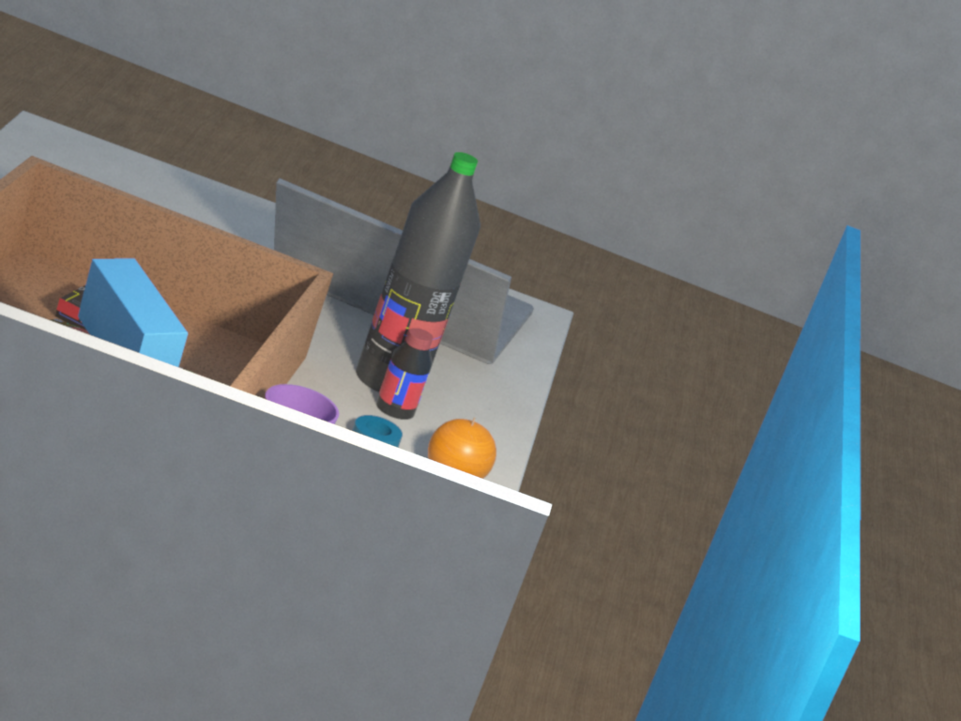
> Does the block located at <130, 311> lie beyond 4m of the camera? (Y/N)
N
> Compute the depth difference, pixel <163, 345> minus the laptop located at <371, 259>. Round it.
approx. -0.5m
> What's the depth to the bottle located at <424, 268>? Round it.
approx. 2.8m
